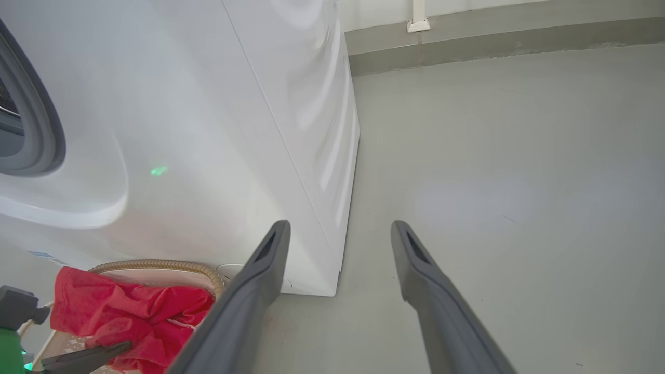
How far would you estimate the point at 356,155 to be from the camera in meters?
0.63

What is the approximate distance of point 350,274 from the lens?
1.514 feet

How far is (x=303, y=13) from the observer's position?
0.29 m

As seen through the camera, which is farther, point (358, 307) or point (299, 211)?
point (358, 307)

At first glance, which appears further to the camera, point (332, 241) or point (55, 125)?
point (332, 241)

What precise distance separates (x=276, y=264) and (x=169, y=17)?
13.3 cm

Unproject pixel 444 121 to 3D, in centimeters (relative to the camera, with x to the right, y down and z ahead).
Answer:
(30.3, -23.2, 67.6)

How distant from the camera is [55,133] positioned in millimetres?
223

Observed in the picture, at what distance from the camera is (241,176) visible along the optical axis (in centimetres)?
20.3

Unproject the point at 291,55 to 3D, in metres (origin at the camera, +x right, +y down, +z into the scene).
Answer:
(-0.040, -0.154, 0.255)

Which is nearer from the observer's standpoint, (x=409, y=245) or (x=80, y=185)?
(x=409, y=245)

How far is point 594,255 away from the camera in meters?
0.39

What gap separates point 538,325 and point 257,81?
1.535ft

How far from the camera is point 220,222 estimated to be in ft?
0.86

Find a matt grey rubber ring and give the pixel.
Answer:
(49, 130)

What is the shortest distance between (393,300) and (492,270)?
0.17 meters

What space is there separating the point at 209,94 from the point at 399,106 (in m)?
0.71

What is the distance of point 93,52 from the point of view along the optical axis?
136 millimetres
